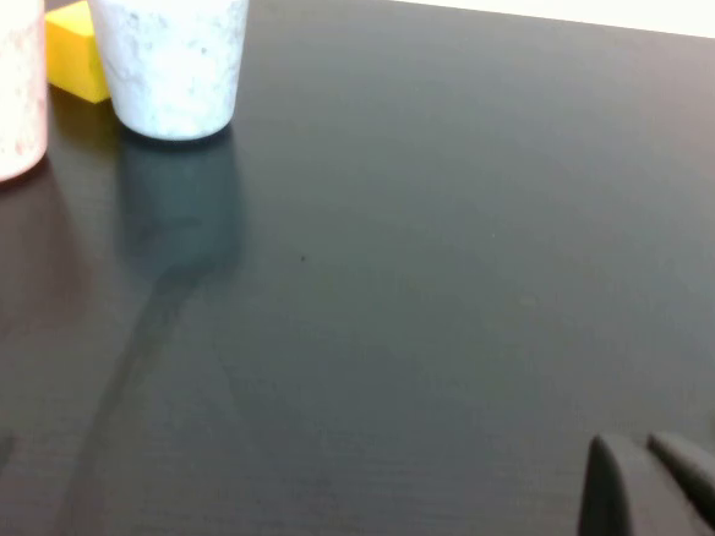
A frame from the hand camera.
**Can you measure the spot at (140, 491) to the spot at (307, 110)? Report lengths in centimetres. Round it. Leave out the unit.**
25

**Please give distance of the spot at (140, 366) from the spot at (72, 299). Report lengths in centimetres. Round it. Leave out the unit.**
4

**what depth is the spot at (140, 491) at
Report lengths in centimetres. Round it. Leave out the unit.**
22

